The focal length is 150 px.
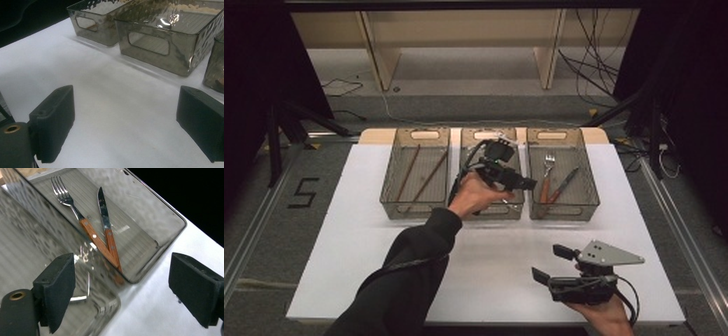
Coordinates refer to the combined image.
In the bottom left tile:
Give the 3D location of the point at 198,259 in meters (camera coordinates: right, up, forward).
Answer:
(0.184, -0.016, 0.323)

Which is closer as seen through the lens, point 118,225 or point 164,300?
point 164,300

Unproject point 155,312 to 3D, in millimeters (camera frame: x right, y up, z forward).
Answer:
(68, -96, 240)

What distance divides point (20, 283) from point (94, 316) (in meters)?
0.107

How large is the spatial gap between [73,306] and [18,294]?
0.151 metres

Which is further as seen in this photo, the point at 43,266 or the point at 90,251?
the point at 43,266

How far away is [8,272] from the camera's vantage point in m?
0.199

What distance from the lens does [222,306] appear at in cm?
6.6

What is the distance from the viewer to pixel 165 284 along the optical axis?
269 mm

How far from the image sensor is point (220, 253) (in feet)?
1.149

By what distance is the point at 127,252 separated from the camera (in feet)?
0.892

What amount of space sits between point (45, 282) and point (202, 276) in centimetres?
7.2

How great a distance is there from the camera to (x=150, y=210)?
0.274 metres

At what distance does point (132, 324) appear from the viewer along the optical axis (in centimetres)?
22.0

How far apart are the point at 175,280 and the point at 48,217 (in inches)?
7.05

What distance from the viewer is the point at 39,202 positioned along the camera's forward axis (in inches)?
7.66

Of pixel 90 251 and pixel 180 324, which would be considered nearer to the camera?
pixel 90 251
